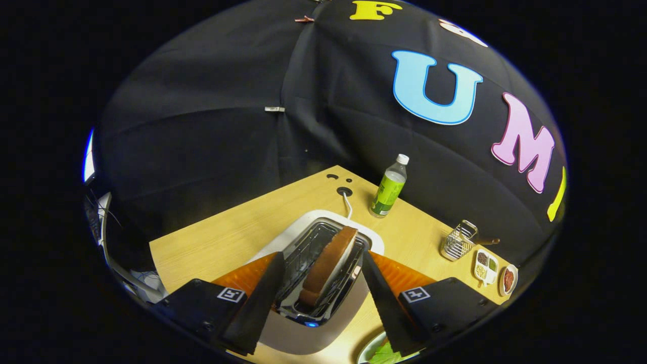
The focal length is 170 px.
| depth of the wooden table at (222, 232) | 33.3 centimeters |
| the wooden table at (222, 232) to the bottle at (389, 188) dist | 45.1 centimeters |
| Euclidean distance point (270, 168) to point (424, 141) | 69.9 centimeters |
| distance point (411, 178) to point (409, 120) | 24.9 centimeters |
